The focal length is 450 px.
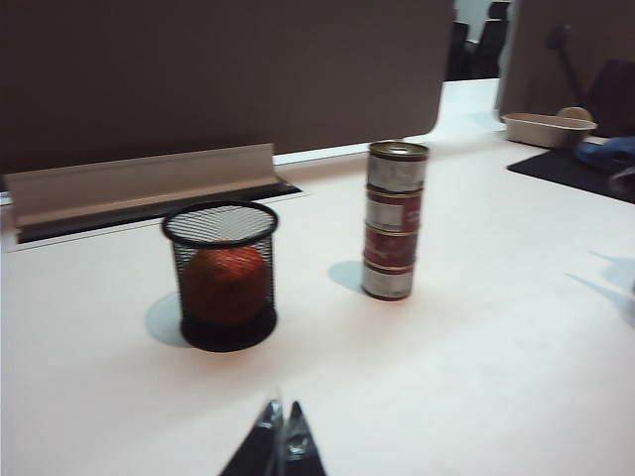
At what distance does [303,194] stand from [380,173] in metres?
0.31

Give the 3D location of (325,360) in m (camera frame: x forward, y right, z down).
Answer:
(0.361, 0.000, 0.097)

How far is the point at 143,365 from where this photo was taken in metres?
0.35

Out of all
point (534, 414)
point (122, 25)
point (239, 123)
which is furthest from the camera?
point (239, 123)

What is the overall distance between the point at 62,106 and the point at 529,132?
89.7 centimetres

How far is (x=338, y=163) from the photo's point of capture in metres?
0.85

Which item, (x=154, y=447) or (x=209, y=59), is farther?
(x=209, y=59)

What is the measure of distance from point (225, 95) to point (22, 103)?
26.9 centimetres

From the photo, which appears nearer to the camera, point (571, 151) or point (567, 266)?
point (567, 266)

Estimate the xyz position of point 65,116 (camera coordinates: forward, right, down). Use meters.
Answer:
(0.600, -0.344, -0.163)

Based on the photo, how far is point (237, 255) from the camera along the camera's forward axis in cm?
33.9

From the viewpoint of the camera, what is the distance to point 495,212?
653 millimetres

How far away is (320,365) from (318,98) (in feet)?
1.84

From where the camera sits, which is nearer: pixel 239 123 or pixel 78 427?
pixel 78 427

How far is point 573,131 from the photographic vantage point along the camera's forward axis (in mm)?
950

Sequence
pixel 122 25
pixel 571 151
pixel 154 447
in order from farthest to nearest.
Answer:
pixel 571 151 > pixel 122 25 > pixel 154 447

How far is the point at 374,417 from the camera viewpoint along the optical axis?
0.31 m

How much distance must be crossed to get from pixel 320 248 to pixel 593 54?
0.91m

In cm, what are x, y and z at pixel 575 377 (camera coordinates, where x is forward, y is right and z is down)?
(35.5, 19.6, 10.8)

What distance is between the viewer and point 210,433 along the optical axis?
0.967 ft

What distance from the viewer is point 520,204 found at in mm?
685

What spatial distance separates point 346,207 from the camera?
0.65m

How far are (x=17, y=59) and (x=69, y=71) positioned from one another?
58mm
